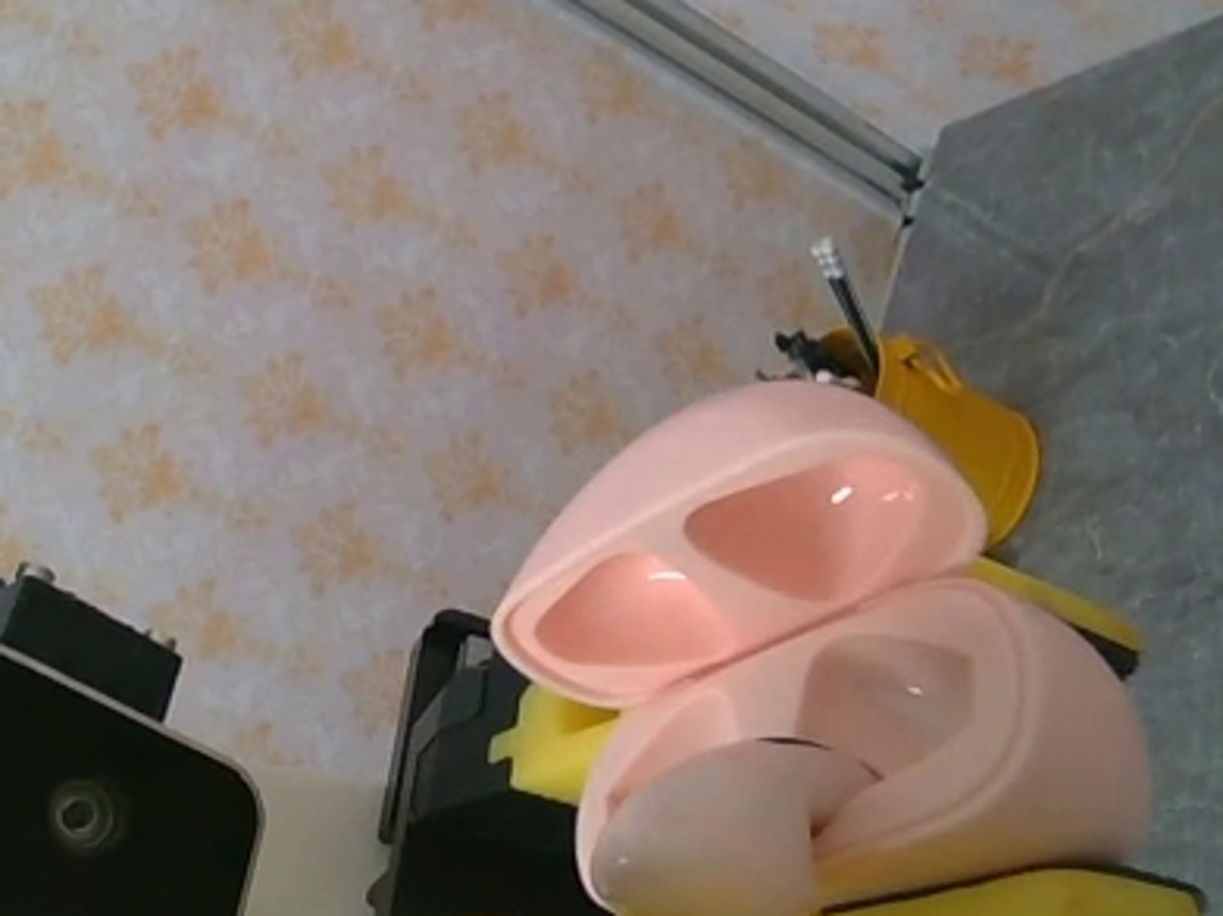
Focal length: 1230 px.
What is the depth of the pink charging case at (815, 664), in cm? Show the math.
Real size ≈ 4.0 cm
Edges: (772, 385), (852, 898)
Apparent size = √((852 - 772)² + (898 - 385)²) = 519 px
Depth = focal length · real size / apparent size = 1230 · 4.0 / 519 = 9.5 cm
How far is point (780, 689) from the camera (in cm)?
10.2
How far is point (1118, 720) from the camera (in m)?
0.090
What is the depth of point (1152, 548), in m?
0.566
